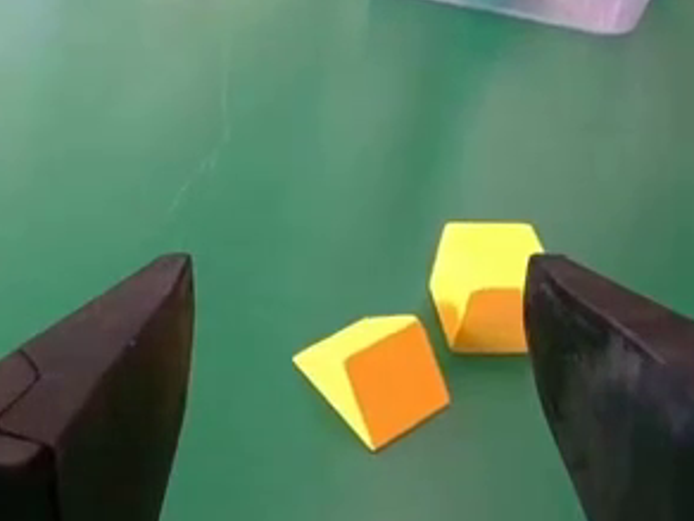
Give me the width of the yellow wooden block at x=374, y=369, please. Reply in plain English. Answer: It's about 3.3 cm across.
